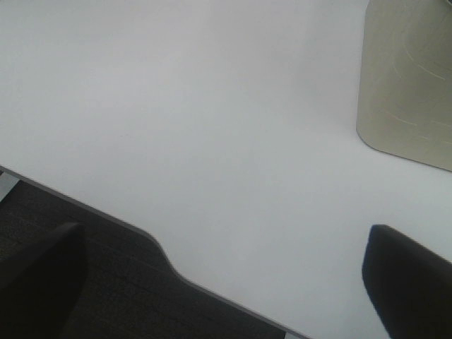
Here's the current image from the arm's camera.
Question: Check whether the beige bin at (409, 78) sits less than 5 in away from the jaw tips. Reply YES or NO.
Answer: NO

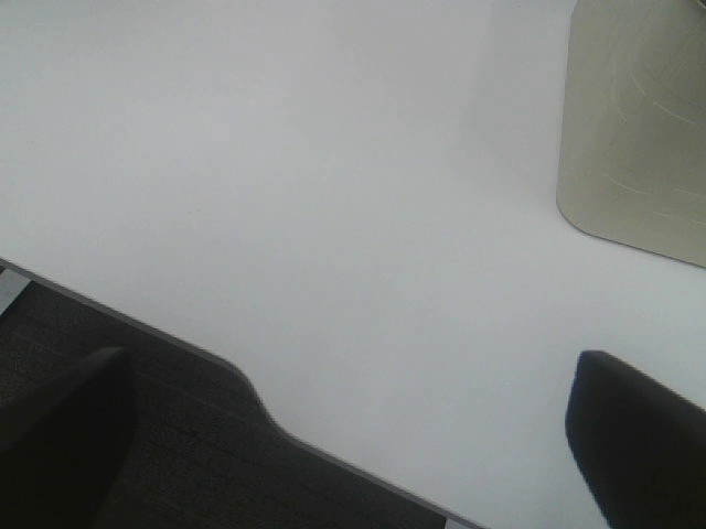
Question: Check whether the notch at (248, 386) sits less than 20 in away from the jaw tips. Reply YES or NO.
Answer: YES

